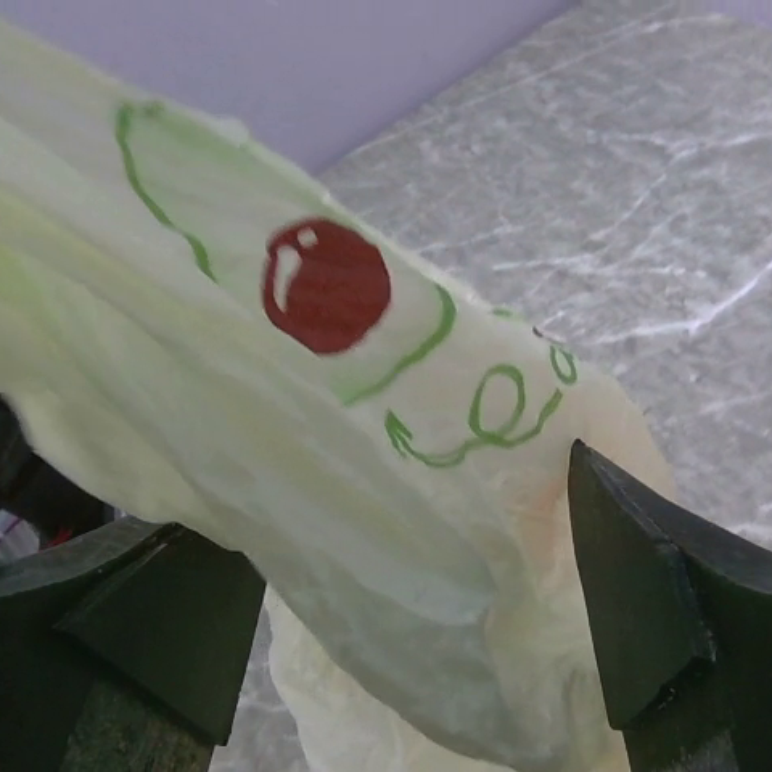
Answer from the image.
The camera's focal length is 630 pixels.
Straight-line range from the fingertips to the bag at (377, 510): 4 cm.
